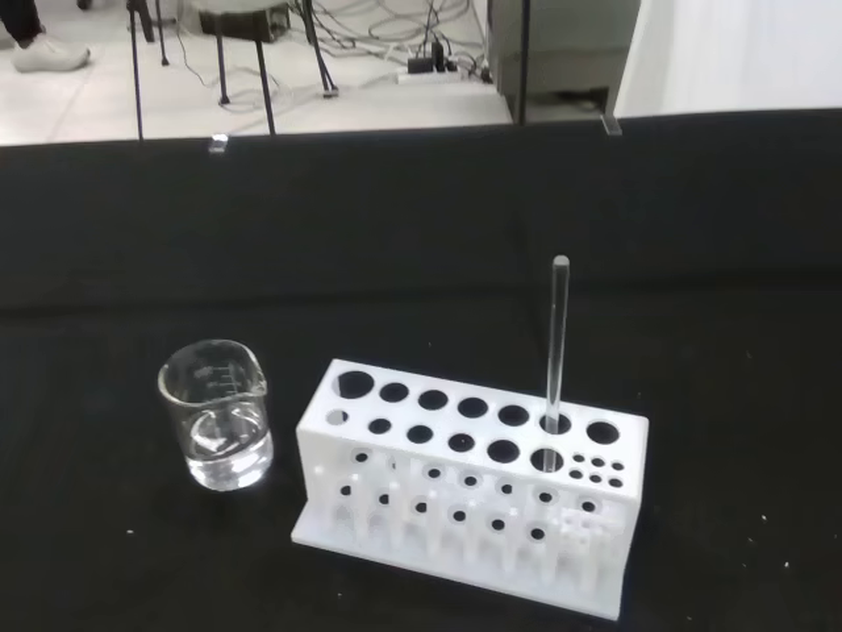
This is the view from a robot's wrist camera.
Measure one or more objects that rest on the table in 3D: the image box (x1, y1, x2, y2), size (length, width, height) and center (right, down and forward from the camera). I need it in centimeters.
- white test tube rack: [292, 359, 649, 619], [22.4, 10.0, 9.0], [3.2, 11.5, 55.8] cm
- glass beaker: [158, 340, 274, 491], [6.7, 6.7, 9.7], [-14.9, 7.7, 60.4] cm

